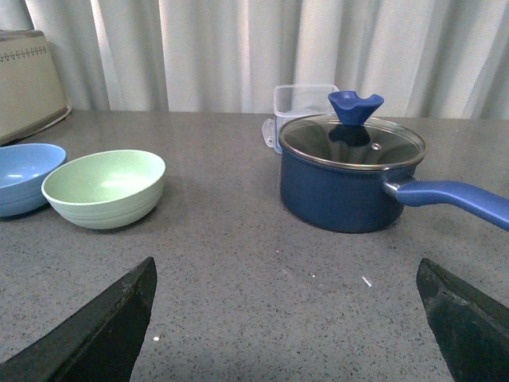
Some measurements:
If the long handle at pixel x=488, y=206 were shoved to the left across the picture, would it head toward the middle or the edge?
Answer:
The middle.
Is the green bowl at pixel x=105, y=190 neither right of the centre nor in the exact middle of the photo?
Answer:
Yes.
